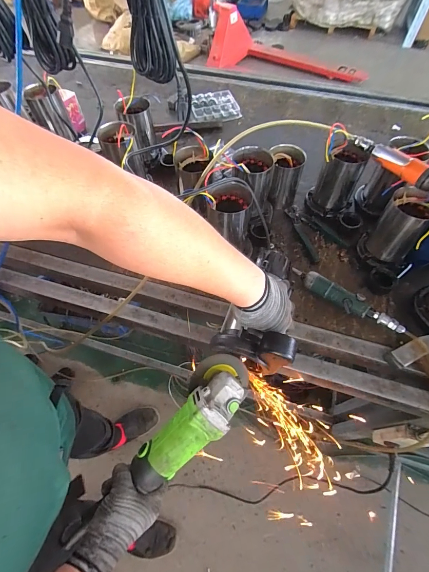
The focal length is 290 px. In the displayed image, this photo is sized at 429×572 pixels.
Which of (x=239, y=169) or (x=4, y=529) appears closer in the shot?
(x=4, y=529)

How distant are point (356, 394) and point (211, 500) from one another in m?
0.86

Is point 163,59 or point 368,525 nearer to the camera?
point 163,59

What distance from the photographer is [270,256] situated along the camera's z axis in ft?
1.91

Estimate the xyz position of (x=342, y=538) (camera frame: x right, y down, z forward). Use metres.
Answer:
(0.463, 0.912, 1.055)

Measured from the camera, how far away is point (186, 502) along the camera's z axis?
1100 millimetres

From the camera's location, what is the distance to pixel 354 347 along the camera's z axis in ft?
1.94

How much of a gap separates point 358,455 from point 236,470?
0.50 metres

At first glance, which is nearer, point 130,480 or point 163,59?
point 130,480

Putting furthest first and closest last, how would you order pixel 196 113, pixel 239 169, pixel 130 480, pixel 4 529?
pixel 196 113 > pixel 239 169 > pixel 130 480 > pixel 4 529

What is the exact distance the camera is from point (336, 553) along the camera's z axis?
3.412 ft

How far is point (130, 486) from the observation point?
426 mm

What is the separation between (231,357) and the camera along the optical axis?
507mm

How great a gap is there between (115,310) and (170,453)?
31.1cm

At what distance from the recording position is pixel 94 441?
1033 mm

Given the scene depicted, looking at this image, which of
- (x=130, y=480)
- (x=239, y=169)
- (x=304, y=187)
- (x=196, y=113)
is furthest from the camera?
(x=196, y=113)

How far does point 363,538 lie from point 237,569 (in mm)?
461

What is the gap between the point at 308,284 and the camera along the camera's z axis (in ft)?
2.09

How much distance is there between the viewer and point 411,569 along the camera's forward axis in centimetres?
102.1

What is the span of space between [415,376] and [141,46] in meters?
0.80

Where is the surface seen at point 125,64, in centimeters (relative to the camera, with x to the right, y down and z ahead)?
(-35.7, -88.6, 117.0)

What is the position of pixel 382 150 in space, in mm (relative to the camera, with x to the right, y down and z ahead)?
(341, -275, 593)

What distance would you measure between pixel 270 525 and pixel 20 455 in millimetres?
1145
